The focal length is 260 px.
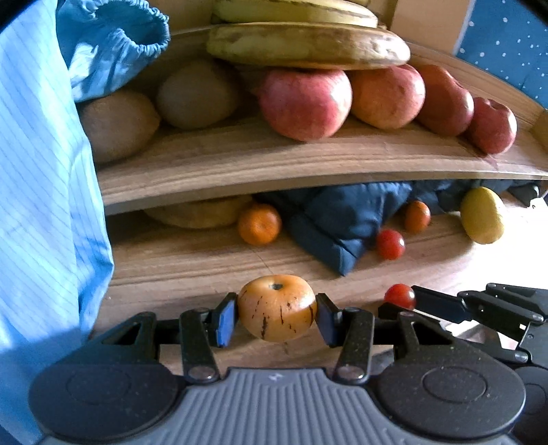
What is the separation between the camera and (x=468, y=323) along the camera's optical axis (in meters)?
0.16

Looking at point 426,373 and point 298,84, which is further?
point 298,84

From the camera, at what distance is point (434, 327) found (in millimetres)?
75

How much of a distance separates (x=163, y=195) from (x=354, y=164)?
12.6cm

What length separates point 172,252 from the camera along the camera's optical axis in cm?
19.3

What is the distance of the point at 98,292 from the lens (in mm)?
155

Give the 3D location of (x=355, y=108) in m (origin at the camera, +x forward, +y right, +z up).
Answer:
(0.172, 0.060, 0.100)

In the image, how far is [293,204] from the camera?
0.621 feet

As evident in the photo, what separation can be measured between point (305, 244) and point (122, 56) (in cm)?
18.8

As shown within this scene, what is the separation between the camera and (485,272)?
0.20 m

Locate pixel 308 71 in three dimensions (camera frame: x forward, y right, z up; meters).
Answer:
(0.124, 0.018, 0.096)

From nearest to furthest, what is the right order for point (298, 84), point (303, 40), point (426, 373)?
point (426, 373), point (303, 40), point (298, 84)

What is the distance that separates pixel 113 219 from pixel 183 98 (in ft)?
0.44

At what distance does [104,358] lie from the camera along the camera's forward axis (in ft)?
0.18

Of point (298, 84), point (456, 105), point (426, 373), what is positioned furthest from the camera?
point (456, 105)

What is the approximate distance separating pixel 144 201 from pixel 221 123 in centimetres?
8.0

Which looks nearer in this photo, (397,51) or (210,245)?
(397,51)

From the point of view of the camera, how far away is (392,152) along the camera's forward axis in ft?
0.57

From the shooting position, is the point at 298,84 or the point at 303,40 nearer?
the point at 303,40

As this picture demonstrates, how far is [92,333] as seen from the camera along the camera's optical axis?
152 millimetres

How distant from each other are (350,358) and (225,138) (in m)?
0.16

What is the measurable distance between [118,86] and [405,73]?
0.20 meters

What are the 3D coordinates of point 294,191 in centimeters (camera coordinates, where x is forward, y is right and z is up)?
(18.0, 1.2, 3.3)
